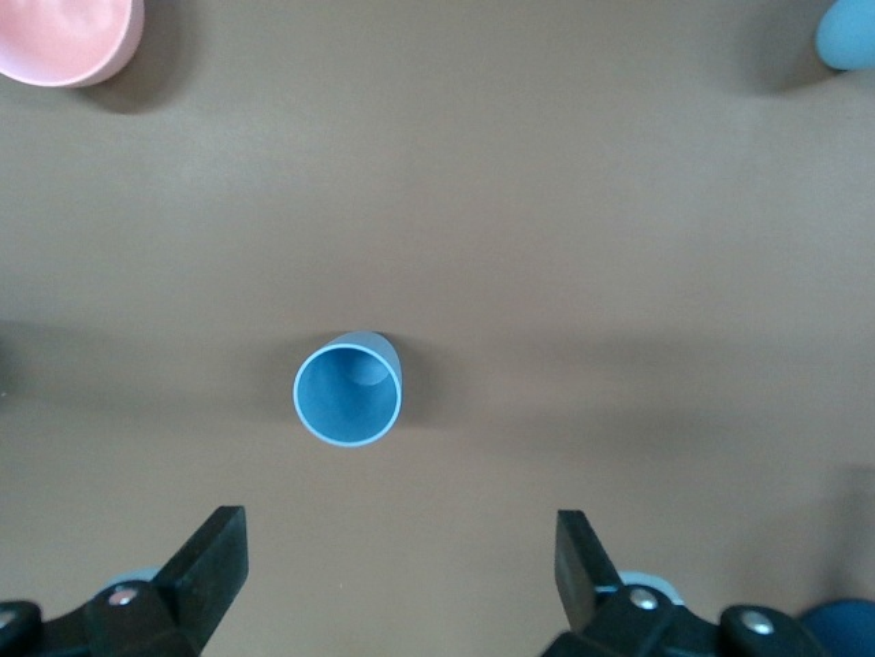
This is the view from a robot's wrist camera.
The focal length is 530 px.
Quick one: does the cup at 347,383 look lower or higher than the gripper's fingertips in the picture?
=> higher
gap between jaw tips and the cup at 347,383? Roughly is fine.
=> 32 centimeters
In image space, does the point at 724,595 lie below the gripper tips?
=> yes
